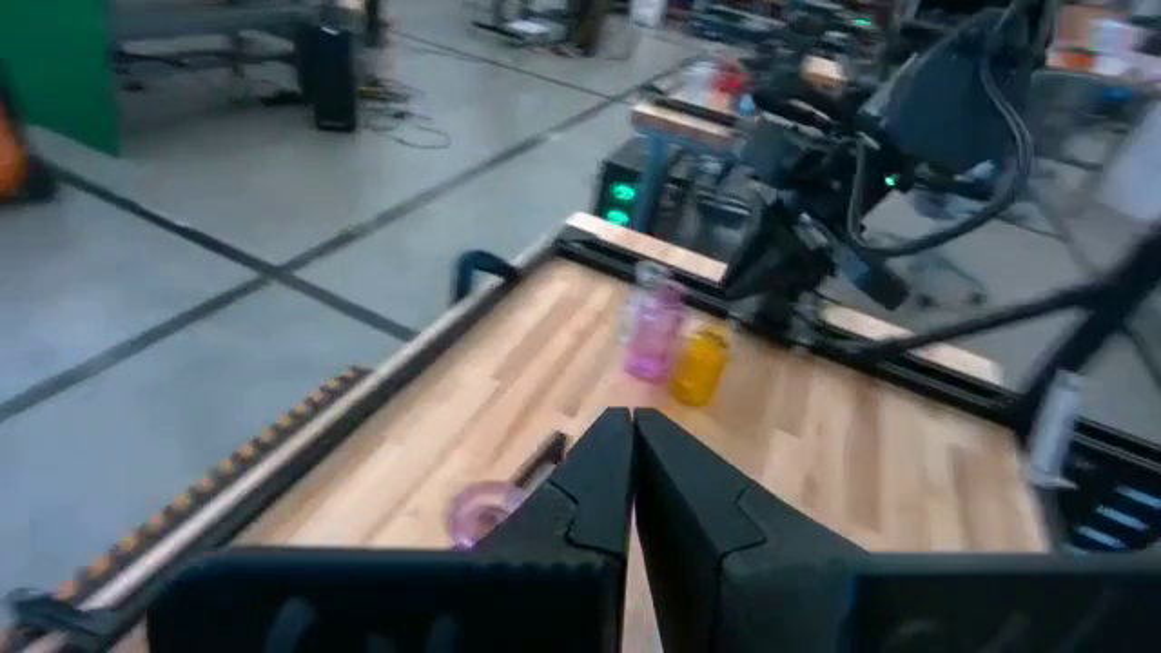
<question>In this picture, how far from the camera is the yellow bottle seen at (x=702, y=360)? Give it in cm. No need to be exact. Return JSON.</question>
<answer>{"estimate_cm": 71}</answer>
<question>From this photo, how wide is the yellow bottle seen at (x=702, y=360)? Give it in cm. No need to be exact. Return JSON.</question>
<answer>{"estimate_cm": 5}</answer>
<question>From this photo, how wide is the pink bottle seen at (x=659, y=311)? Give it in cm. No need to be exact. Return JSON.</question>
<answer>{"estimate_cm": 6}</answer>
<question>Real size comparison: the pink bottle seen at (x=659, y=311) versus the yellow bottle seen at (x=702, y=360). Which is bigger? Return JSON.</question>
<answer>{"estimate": "pink bottle"}</answer>
